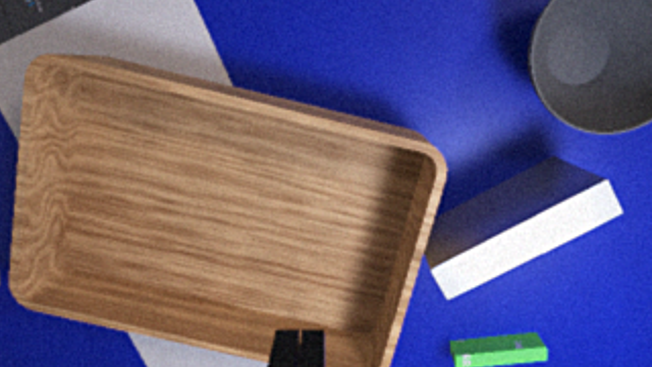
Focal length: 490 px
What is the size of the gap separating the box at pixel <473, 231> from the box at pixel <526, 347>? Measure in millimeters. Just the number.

115

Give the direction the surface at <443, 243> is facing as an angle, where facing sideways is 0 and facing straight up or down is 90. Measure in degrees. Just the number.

0

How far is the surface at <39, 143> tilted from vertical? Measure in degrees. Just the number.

1

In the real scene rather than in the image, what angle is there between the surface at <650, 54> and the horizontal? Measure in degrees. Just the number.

58

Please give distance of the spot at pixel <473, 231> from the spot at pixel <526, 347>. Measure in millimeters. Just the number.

184

